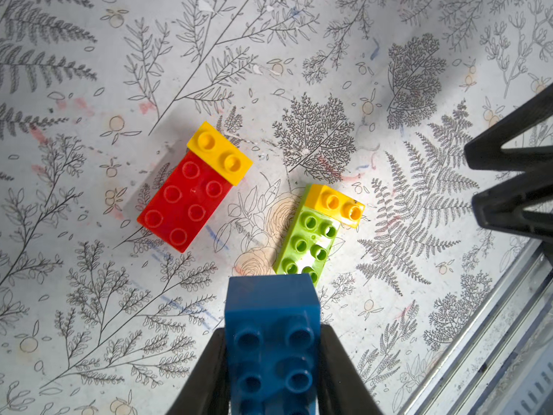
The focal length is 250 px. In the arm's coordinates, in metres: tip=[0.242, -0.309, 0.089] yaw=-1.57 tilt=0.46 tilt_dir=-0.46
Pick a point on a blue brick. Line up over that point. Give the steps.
Blue brick: pixel (271, 309)
Spot straight below the gripper: (270, 336)
Offset right in the picture: about -0.002 m
Offset up in the picture: about 0.018 m
Picture right, in the arm's axes = (cos(yaw), sin(yaw)) = (cos(-1.57), sin(-1.57)) = (0.001, -1.000)
Picture up, in the arm's axes = (-sin(yaw), cos(yaw)) = (1.000, 0.001)
Move = offset right * picture right + offset up * picture up = -0.002 * (0.001, -1.000) + 0.018 * (1.000, 0.001) = (0.018, 0.002) m
Target = tip + move = (0.242, -0.309) + (0.018, 0.002) = (0.260, -0.307) m
Distance to move = sqrt(0.018^2 + 0.002^2) = 0.018 m
Already lined up (within 0.02 m)? 0.018 < 0.02, so yes
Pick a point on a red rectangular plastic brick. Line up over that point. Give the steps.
Red rectangular plastic brick: pixel (193, 191)
Spot straight below the gripper: (270, 336)
Offset right in the picture: about -0.031 m
Offset up in the picture: about 0.051 m
Picture right, in the arm's axes = (cos(yaw), sin(yaw)) = (cos(-1.57), sin(-1.57)) = (0.001, -1.000)
Picture up, in the arm's axes = (-sin(yaw), cos(yaw)) = (1.000, 0.001)
Move = offset right * picture right + offset up * picture up = -0.031 * (0.001, -1.000) + 0.051 * (1.000, 0.001) = (0.051, 0.031) m
Target = tip + move = (0.242, -0.309) + (0.051, 0.031) = (0.293, -0.278) m
Distance to move = sqrt(0.051^2 + 0.031^2) = 0.060 m
Already lined up (within 0.02 m)? 0.060 >= 0.02, so no
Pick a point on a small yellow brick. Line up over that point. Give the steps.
Small yellow brick: pixel (208, 144)
Spot straight below the gripper: (270, 336)
Offset right in the picture: about -0.022 m
Offset up in the picture: about 0.073 m
Picture right, in the arm's axes = (cos(yaw), sin(yaw)) = (cos(-1.57), sin(-1.57)) = (0.001, -1.000)
Picture up, in the arm's axes = (-sin(yaw), cos(yaw)) = (1.000, 0.001)
Move = offset right * picture right + offset up * picture up = -0.022 * (0.001, -1.000) + 0.073 * (1.000, 0.001) = (0.073, 0.022) m
Target = tip + move = (0.242, -0.309) + (0.073, 0.022) = (0.315, -0.287) m
Distance to move = sqrt(0.073^2 + 0.022^2) = 0.076 m
Already lined up (within 0.02 m)? 0.076 >= 0.02, so no
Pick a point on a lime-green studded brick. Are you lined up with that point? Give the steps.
Lime-green studded brick: pixel (313, 231)
Spot straight below the gripper: (270, 336)
Offset right in the picture: about 0.047 m
Offset up in the picture: about 0.023 m
Picture right, in the arm's axes = (cos(yaw), sin(yaw)) = (cos(-1.57), sin(-1.57)) = (0.001, -1.000)
Picture up, in the arm's axes = (-sin(yaw), cos(yaw)) = (1.000, 0.001)
Move = offset right * picture right + offset up * picture up = 0.047 * (0.001, -1.000) + 0.023 * (1.000, 0.001) = (0.023, -0.047) m
Target = tip + move = (0.242, -0.309) + (0.023, -0.047) = (0.265, -0.356) m
Distance to move = sqrt(0.023^2 + (-0.047)^2) = 0.052 m
Lined up (within 0.02 m)? 0.052 >= 0.02, so no
